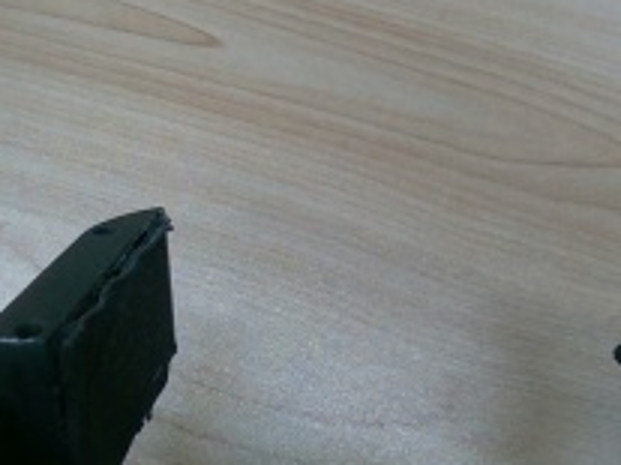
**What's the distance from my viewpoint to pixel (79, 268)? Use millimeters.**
80

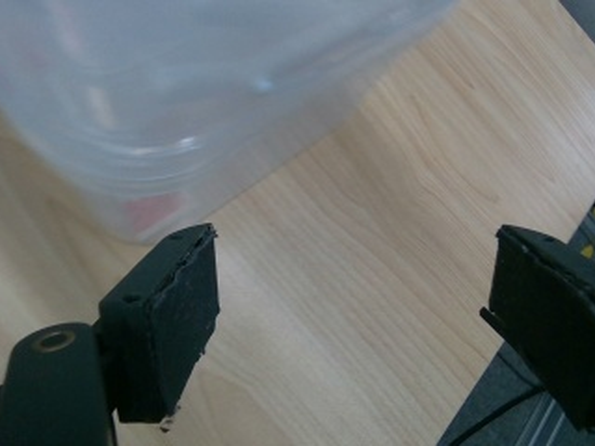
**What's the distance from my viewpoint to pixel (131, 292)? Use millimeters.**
70

